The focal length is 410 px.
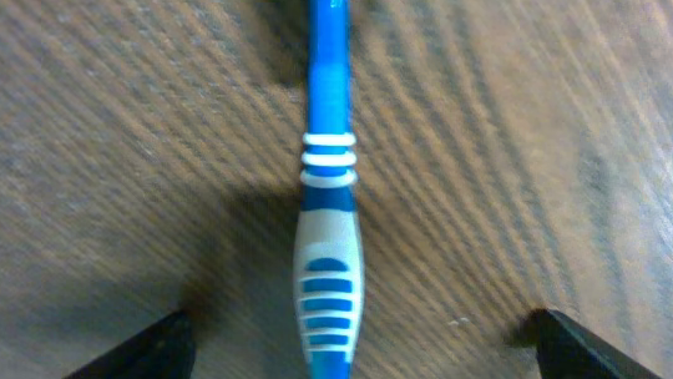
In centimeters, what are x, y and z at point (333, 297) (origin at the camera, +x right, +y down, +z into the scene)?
(-0.1, 2.2, 8.1)

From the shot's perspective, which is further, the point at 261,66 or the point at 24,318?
the point at 24,318

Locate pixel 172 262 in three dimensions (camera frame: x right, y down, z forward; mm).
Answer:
(-36, 16, 92)

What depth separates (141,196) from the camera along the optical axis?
0.280ft

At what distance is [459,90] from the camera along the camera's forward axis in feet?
0.243

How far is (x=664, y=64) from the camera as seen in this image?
70mm

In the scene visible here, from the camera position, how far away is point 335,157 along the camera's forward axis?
0.078 metres

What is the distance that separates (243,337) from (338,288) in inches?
1.33

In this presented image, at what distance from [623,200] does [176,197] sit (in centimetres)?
9.4

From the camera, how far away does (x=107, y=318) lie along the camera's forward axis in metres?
0.099

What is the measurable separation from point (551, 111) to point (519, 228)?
2.6 centimetres

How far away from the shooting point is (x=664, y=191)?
0.264ft

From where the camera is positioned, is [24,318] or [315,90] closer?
[315,90]

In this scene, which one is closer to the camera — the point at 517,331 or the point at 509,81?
the point at 509,81

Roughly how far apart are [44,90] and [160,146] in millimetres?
22

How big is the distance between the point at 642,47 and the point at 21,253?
0.436 feet

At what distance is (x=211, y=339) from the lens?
10.0cm

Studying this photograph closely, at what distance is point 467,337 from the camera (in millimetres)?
98

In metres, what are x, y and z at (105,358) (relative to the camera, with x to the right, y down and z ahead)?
(-0.040, 0.029, 0.072)

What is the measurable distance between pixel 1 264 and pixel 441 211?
3.87 inches

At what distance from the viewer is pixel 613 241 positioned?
0.282ft
